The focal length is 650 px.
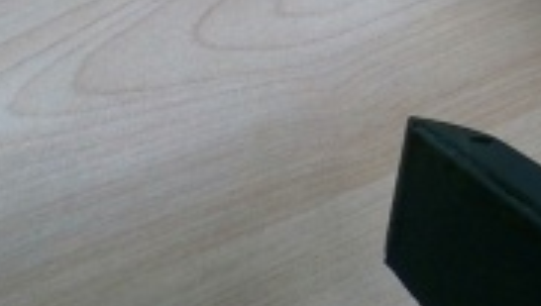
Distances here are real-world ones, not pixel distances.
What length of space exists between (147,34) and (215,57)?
0.017 meters

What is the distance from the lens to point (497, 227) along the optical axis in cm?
7.2

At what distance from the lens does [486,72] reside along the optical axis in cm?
16.1

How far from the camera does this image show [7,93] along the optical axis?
13.4cm

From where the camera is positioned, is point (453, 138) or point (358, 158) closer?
point (453, 138)

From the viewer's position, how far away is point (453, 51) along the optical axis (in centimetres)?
16.2

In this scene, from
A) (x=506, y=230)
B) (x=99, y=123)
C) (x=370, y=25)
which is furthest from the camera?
(x=370, y=25)

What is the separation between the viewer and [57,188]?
0.417 feet

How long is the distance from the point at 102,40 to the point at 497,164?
0.317ft

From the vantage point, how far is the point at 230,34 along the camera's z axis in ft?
0.499

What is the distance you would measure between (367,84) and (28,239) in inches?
3.23

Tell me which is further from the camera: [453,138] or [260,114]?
[260,114]

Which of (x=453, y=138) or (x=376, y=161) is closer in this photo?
(x=453, y=138)

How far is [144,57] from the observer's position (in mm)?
145

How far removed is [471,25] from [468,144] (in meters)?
0.092

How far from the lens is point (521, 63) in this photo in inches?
6.46

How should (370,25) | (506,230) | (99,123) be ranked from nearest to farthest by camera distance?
(506,230)
(99,123)
(370,25)

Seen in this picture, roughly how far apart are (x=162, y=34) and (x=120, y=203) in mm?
43

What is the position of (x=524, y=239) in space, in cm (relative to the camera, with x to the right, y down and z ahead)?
(2.4, 0.8, 6.8)

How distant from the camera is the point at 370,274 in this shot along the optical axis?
5.25 inches

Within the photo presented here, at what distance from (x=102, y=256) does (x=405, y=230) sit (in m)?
0.061

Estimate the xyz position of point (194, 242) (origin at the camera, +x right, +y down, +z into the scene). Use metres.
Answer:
(-0.015, 0.018, 0.128)

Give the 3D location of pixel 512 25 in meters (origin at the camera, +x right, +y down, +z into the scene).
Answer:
(0.056, -0.030, 0.169)
